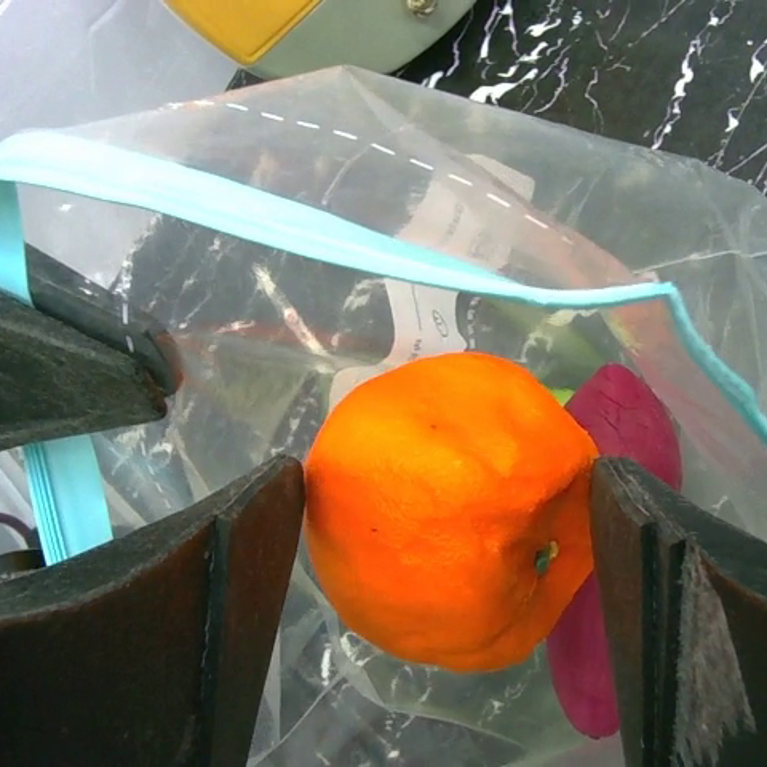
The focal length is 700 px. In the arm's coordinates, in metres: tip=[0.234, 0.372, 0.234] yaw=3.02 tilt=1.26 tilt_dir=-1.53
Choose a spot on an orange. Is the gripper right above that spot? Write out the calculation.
Orange: pixel (451, 454)
Where the gripper would land: (445, 470)
Gap right in the image: about 0.010 m
Gap up in the image: about -0.002 m
Image right, in the arm's axes = (cos(yaw), sin(yaw)) = (cos(3.02), sin(3.02)) = (-0.993, 0.121)
Image up, in the arm's axes = (-sin(yaw), cos(yaw)) = (-0.121, -0.993)
Move = gap right * image right + gap up * image up = 0.010 * (-0.993, 0.121) + (-0.002) * (-0.121, -0.993) = (-0.010, 0.003) m
New position = tip + move = (0.234, 0.372) + (-0.010, 0.003) = (0.224, 0.375) m
Length of the move = sqrt((-0.010)^2 + 0.003^2) = 0.010 m
Lined up (within 0.02 m)? 0.010 < 0.02, so yes
